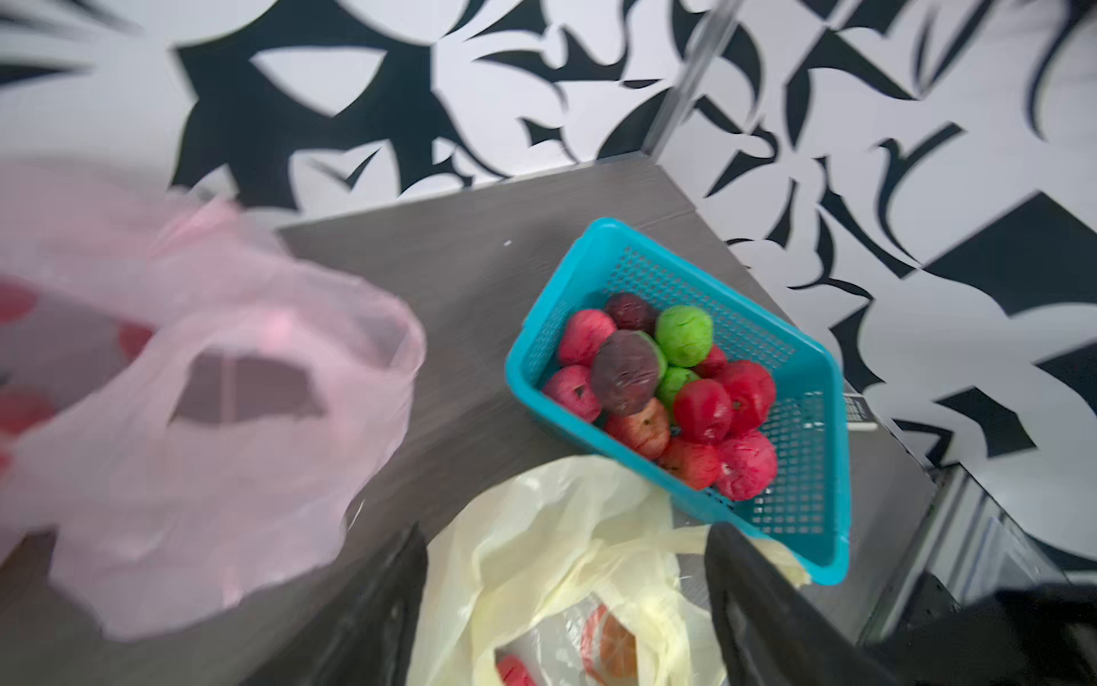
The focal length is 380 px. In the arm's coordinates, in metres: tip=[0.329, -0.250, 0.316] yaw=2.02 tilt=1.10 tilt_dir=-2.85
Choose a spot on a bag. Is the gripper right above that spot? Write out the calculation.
Bag: at (554, 584)
Spot straight below the gripper: (474, 591)
Offset right in the image ≈ 0.050 m
Offset up in the image ≈ 0.005 m
Image right, in the arm's axes = (cos(yaw), sin(yaw)) = (cos(2.02), sin(2.02)) = (-0.434, 0.901)
Image up, in the arm's axes = (-sin(yaw), cos(yaw)) = (-0.901, -0.434)
Move = offset right · image right + offset up · image up = 0.050 · (-0.434, 0.901) + 0.005 · (-0.901, -0.434) = (-0.026, 0.043) m
New position = tip + move = (0.329, -0.250) + (-0.026, 0.043) = (0.303, -0.207) m
Distance to move = √((-0.026)² + 0.043²) = 0.050 m
Lined up (within 0.02 m)? 0.050 ≥ 0.02, so no
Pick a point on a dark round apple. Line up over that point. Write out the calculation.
Dark round apple: at (626, 363)
Spot straight below the gripper: (474, 591)
Offset right in the image ≈ 0.125 m
Offset up in the image ≈ 0.175 m
Image right, in the arm's axes = (cos(yaw), sin(yaw)) = (cos(2.02), sin(2.02)) = (-0.434, 0.901)
Image up, in the arm's axes = (-sin(yaw), cos(yaw)) = (-0.901, -0.434)
Move = offset right · image right + offset up · image up = 0.125 · (-0.434, 0.901) + 0.175 · (-0.901, -0.434) = (-0.212, 0.037) m
New position = tip + move = (0.329, -0.250) + (-0.212, 0.037) = (0.117, -0.213) m
Distance to move = √((-0.212)² + 0.037²) = 0.215 m
Lined up before moving (within 0.02 m)? 0.215 ≥ 0.02, so no
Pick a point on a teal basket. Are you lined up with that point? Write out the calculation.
Teal basket: at (615, 260)
Spot straight below the gripper: (474, 591)
Offset right in the image ≈ 0.148 m
Offset up in the image ≈ 0.347 m
Image right, in the arm's axes = (cos(yaw), sin(yaw)) = (cos(2.02), sin(2.02)) = (-0.434, 0.901)
Image up, in the arm's axes = (-sin(yaw), cos(yaw)) = (-0.901, -0.434)
Move = offset right · image right + offset up · image up = 0.148 · (-0.434, 0.901) + 0.347 · (-0.901, -0.434) = (-0.377, -0.017) m
New position = tip + move = (0.329, -0.250) + (-0.377, -0.017) = (-0.048, -0.267) m
Distance to move = √((-0.377)² + (-0.017)²) = 0.377 m
Lined up (within 0.02 m)? 0.377 ≥ 0.02, so no
